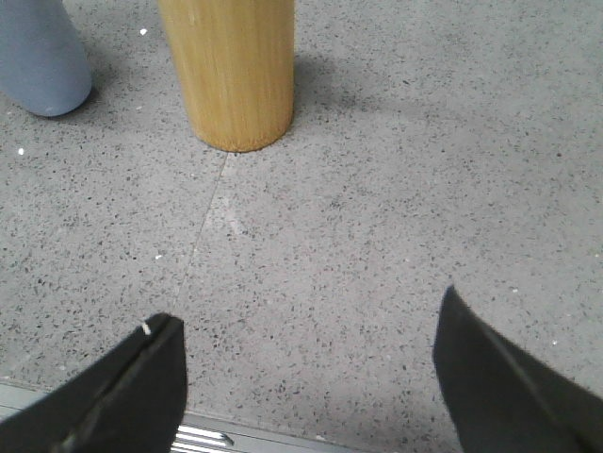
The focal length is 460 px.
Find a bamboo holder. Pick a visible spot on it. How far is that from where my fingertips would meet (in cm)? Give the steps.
Where the fingertips would meet: pixel (310, 343), depth ≈ 11.7 cm
Bamboo holder: pixel (231, 46), depth ≈ 26.4 cm
Forward = object depth - fingertip depth = 26.4 - 11.7 = 14.7 cm
Right of the fingertips ≈ -4.1 cm
Down from the fingertips ≈ -12.7 cm
Distance = √(forward² + right² + down²) = √(14.7² + (-4.1)² + (-12.7)²) = 19.9 cm
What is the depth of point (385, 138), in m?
0.348
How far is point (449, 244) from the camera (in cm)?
29.9
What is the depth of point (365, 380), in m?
0.254
